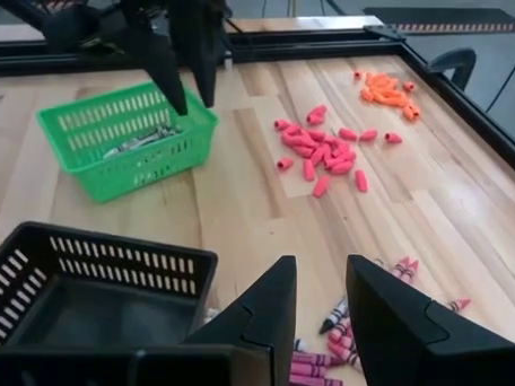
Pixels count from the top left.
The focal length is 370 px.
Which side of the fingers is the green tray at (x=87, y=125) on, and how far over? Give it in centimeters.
left: 23.7 cm

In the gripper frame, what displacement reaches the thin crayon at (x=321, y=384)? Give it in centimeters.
right: 1.0 cm, then down: 15.4 cm, then forward: 10.3 cm

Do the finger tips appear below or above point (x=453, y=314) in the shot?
above

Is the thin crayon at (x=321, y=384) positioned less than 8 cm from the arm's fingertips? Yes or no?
no

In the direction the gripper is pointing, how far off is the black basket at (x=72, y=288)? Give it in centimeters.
~15.9 cm

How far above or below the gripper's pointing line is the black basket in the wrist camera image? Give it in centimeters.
down: 11.2 cm

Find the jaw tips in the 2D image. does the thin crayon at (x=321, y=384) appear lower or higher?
lower

